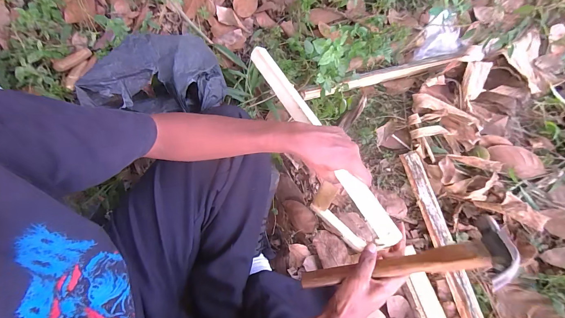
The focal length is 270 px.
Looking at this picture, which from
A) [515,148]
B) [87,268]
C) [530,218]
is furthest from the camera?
[515,148]

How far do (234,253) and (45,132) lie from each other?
333mm

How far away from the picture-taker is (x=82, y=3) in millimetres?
685

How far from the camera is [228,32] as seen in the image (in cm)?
73.2

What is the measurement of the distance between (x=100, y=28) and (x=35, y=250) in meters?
0.646

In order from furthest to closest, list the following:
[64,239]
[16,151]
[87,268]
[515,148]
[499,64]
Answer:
[499,64] → [515,148] → [87,268] → [64,239] → [16,151]

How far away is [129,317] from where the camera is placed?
1.215ft

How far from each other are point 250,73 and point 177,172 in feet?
1.137

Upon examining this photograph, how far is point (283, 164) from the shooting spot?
0.668 metres

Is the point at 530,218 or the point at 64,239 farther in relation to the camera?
the point at 530,218

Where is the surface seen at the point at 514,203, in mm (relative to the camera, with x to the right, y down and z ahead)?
(488, 93, 586)

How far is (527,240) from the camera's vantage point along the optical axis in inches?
23.10

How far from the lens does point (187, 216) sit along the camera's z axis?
46.8 centimetres

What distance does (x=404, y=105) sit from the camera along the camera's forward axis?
2.358 ft

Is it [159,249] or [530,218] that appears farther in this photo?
[530,218]

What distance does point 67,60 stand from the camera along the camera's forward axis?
0.644 m

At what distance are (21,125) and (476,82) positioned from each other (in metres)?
0.856

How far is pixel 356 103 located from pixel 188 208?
48.6 centimetres

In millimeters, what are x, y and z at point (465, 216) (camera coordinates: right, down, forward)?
(420, 132, 635)

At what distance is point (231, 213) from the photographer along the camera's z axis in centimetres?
50.2

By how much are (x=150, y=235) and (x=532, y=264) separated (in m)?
0.753

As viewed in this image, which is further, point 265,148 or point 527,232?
point 527,232

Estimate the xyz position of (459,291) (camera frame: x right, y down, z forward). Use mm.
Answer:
(355, 267, 556)
